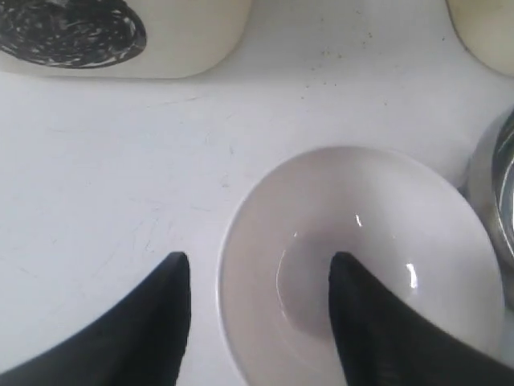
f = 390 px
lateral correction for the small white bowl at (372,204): right
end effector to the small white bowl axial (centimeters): 7.8
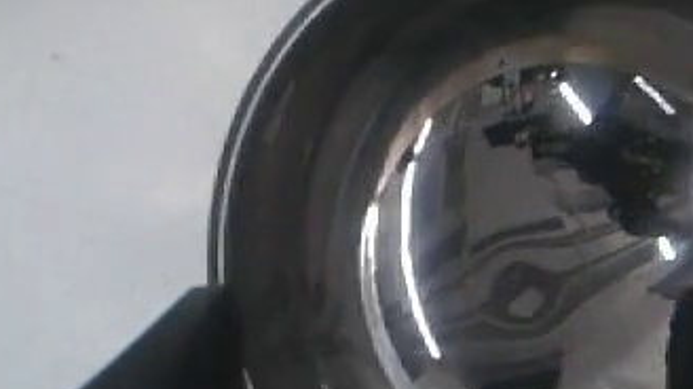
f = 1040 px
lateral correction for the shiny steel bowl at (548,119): right
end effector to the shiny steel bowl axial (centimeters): 6.5
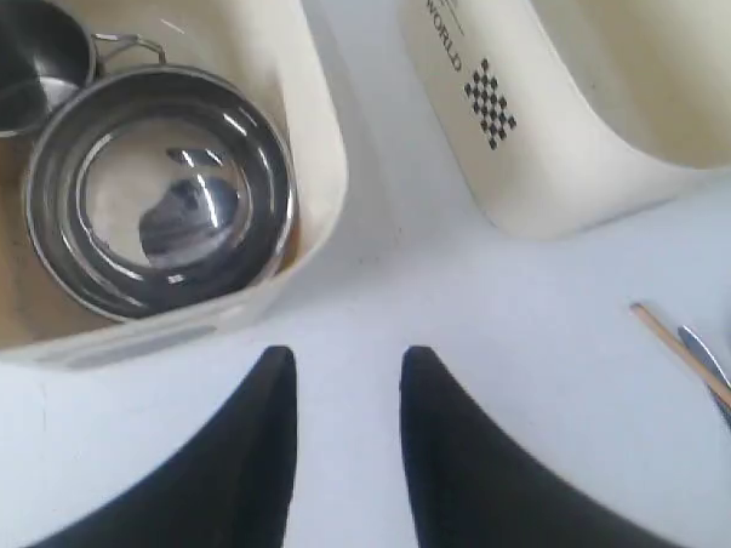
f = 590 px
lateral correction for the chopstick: right
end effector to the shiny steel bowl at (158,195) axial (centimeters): 16.4
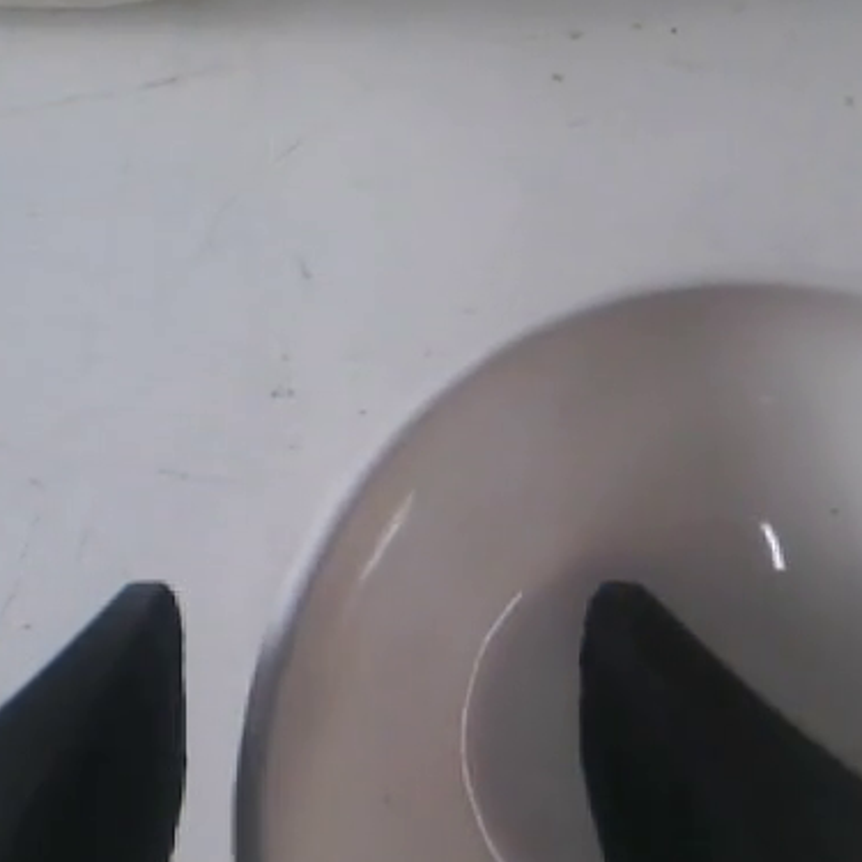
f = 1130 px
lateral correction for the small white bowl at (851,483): right
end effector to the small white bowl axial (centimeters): 3.4
